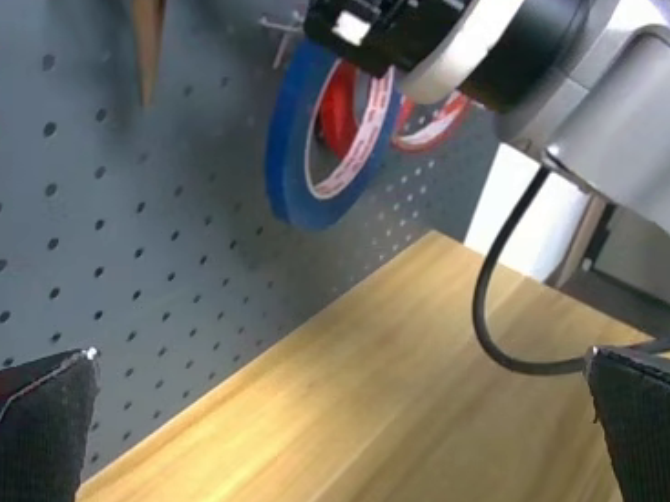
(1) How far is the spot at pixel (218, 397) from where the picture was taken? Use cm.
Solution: It's roughly 43.6 cm from the lens.
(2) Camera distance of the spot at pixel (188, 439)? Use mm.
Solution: Somewhere near 405 mm.
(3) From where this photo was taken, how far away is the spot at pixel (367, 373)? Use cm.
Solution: Looks like 49.3 cm.
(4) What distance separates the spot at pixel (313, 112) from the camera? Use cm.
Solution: The depth is 32.4 cm.
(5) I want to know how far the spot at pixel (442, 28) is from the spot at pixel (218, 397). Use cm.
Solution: Estimated: 30.6 cm.
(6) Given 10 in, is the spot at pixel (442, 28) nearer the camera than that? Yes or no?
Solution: Yes.
